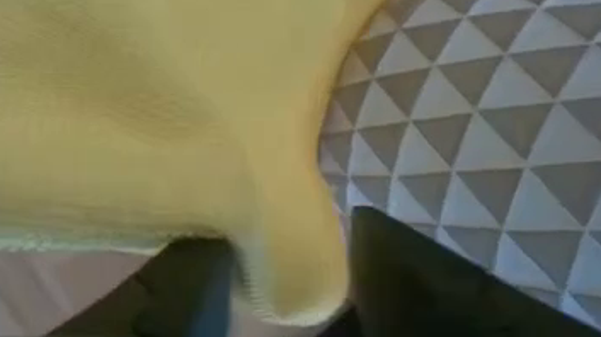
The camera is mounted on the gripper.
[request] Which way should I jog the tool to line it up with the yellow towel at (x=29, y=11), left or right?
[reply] left
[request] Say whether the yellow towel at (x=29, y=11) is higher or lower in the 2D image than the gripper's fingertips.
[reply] higher
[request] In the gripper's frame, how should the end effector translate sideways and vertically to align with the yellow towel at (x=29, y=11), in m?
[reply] left 0.051 m; up 0.040 m
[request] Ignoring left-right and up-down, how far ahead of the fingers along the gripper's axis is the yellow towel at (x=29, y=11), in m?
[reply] 0.012 m
